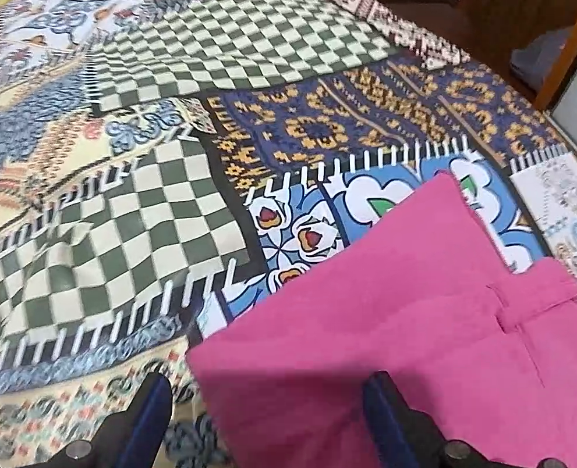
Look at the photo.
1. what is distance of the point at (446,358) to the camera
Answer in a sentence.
Along the camera's viewing axis, the point at (446,358) is 12.0 cm out.
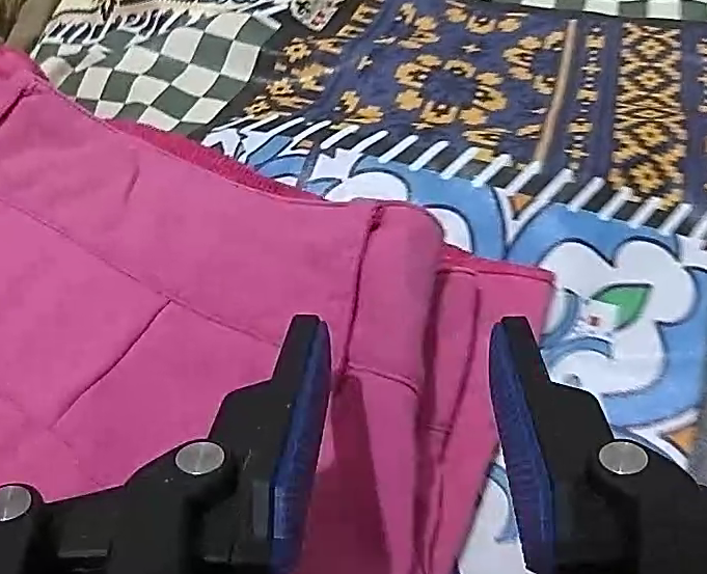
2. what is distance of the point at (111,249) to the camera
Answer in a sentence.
Along the camera's viewing axis, the point at (111,249) is 17.7 cm out.
